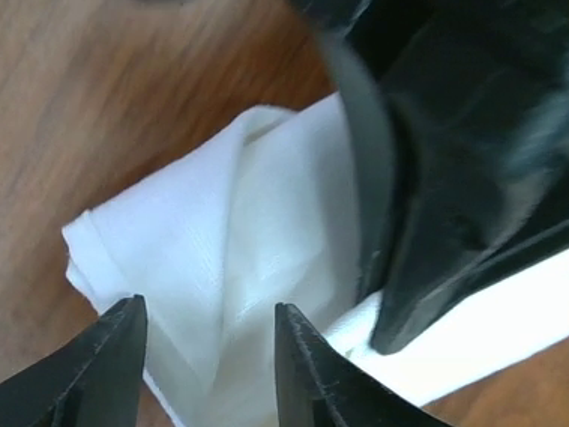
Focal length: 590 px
[request] Can you measure the point at (374, 247) to the point at (377, 254) in mm? Number only.
[reply] 2
[request] Can you measure the point at (511, 21) to the point at (113, 51) in mm? Number only.
[reply] 129
[request] Can you measure the point at (308, 209) to the point at (485, 2) in mm? Number only.
[reply] 115
